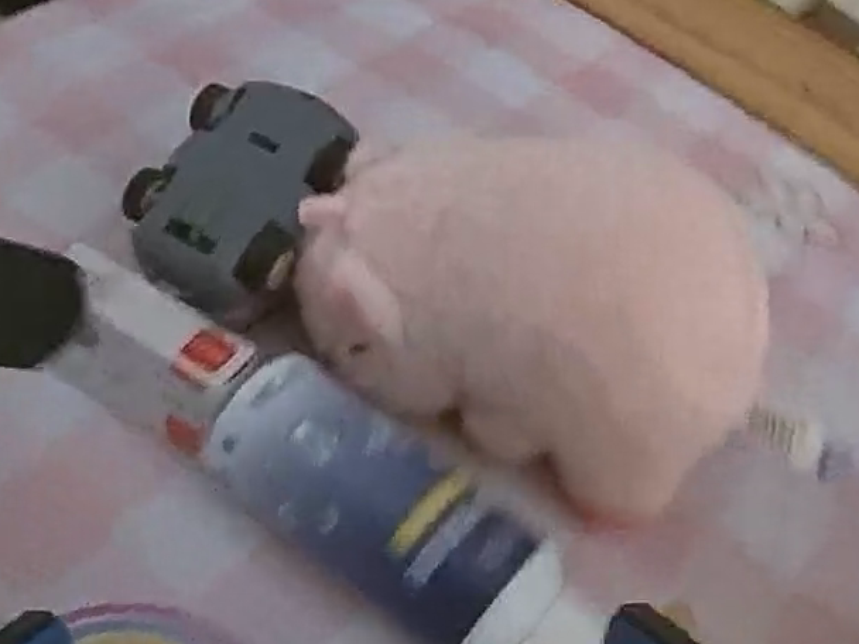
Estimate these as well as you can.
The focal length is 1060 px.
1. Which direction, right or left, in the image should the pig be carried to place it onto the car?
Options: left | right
left
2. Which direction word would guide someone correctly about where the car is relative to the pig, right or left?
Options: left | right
left
